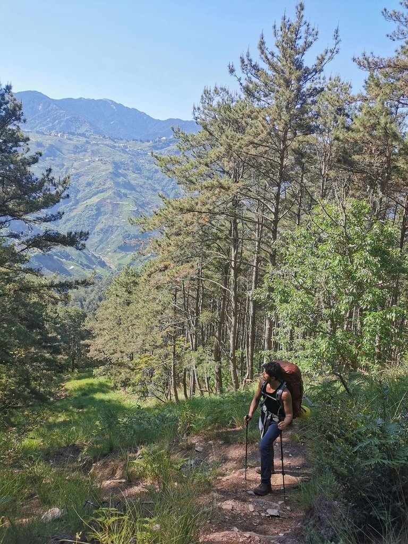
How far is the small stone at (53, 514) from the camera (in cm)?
311.9
